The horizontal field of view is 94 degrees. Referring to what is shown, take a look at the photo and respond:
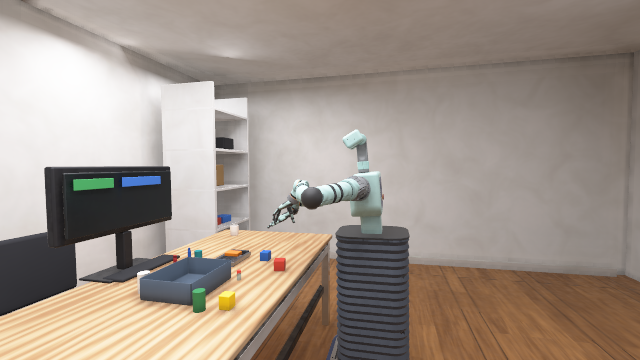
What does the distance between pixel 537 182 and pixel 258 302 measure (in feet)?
12.720

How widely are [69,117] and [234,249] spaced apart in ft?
6.693

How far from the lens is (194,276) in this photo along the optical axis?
155.1cm

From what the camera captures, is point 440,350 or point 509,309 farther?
point 509,309

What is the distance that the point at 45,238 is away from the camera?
185.9 centimetres

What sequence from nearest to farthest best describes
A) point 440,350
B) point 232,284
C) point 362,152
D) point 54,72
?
1. point 232,284
2. point 362,152
3. point 440,350
4. point 54,72

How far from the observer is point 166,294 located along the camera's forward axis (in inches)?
49.24

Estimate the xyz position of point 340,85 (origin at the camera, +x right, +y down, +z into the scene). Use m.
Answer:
(0.290, -1.336, 4.214)

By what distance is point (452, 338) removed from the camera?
2275 mm

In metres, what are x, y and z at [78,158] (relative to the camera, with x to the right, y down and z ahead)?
(-2.181, -0.194, 2.692)

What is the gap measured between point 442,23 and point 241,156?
2778mm

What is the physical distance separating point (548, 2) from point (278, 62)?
2.661 meters

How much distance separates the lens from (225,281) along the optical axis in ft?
4.838

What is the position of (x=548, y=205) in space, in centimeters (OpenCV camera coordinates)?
(283.0, 31.6, 369.1)

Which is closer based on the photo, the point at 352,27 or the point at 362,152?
the point at 362,152

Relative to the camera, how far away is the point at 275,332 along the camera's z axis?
7.799 feet

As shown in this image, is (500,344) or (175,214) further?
(175,214)

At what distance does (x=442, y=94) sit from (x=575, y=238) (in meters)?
2.396

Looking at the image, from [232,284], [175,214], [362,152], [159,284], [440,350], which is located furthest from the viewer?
[175,214]

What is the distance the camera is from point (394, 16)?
100.68 inches

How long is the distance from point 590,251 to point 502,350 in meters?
2.500

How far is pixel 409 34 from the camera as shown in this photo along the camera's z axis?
9.551ft

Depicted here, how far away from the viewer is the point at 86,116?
2762 millimetres
